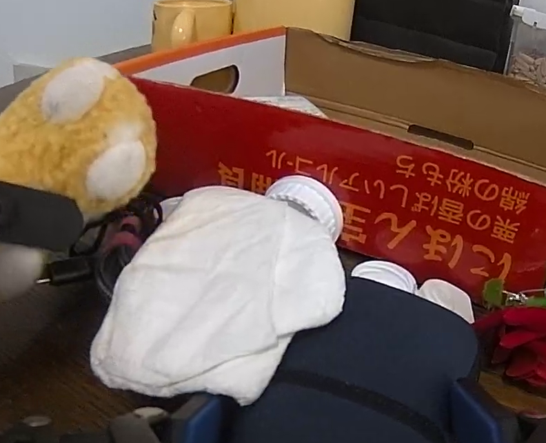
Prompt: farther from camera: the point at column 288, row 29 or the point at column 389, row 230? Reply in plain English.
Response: In terms of distance to the camera, between the point at column 288, row 29 and the point at column 389, row 230 the larger belongs to the point at column 288, row 29.

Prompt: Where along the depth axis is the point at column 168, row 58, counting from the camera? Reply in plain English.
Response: From the viewpoint of this photo, the point at column 168, row 58 is 33.0cm away.

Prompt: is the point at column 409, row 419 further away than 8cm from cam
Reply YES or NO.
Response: YES.

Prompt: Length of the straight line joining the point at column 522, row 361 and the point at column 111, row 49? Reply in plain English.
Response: The direct distance between the point at column 522, row 361 and the point at column 111, row 49 works out to 108.8cm.

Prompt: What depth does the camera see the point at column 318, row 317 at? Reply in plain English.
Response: From the viewpoint of this photo, the point at column 318, row 317 is 14.3cm away.

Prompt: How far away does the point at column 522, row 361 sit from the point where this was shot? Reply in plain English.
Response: From the lens, the point at column 522, row 361 is about 17.6cm away.

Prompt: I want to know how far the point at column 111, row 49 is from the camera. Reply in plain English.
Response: The point at column 111, row 49 lies at roughly 105.9cm from the camera.

